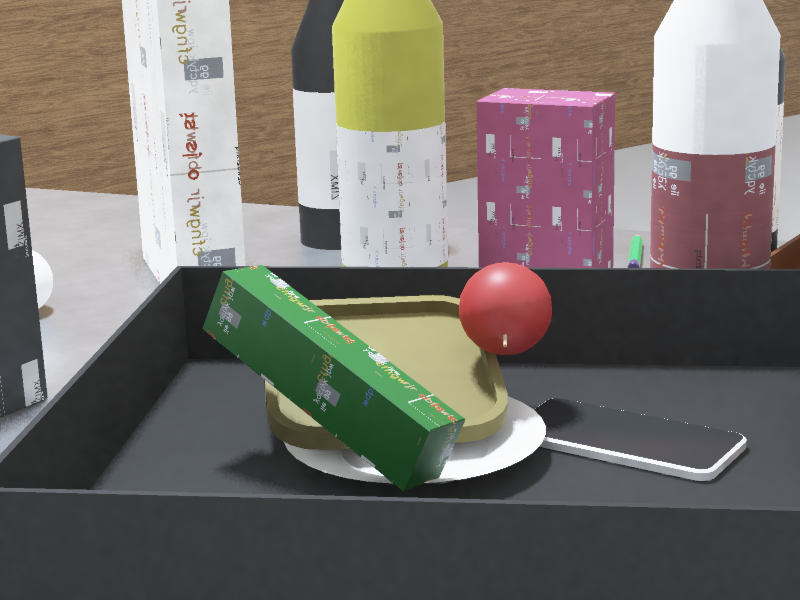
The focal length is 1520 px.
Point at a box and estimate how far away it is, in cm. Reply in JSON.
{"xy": [546, 178], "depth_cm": 124.4}
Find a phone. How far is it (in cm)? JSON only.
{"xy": [638, 440], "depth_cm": 94.7}
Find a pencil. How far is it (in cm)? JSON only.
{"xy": [635, 252], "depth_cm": 136.3}
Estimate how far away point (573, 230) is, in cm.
124.7
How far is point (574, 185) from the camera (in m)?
1.236
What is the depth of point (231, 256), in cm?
125.0
